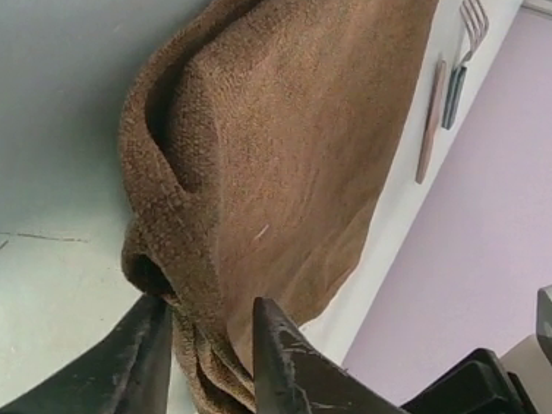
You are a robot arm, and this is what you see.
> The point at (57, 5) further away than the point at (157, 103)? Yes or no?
no
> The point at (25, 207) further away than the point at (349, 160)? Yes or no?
no
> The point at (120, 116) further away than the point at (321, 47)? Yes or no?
no
